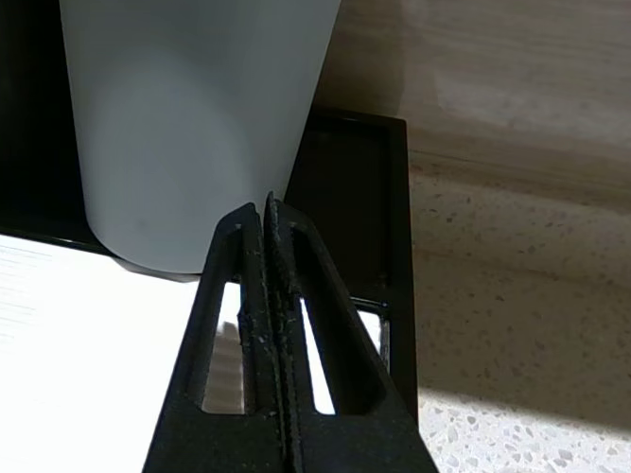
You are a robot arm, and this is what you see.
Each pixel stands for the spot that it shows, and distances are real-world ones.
Input: Compute the norm of the vector from the spot at pixel (558, 159) to the spot at pixel (74, 420).
Output: 22.3 centimeters
Input: Give the pixel coordinates of a grey cup.
Output: (192, 77)
